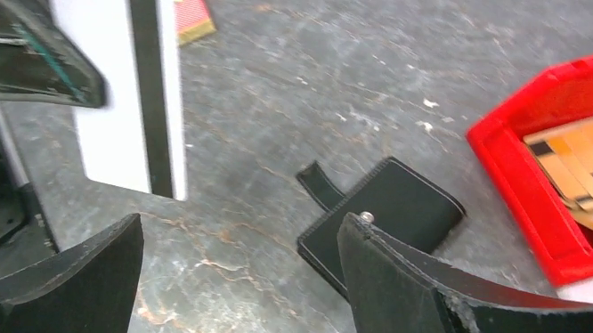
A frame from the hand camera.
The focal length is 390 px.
How far is the card holder near [418, 212] beyond where the jaws currently end, along the gripper axis? Answer in mm. -> 76 mm
Does the end effector need a leftward or rightward shift to align with the card holder near [418, 212]? -> right
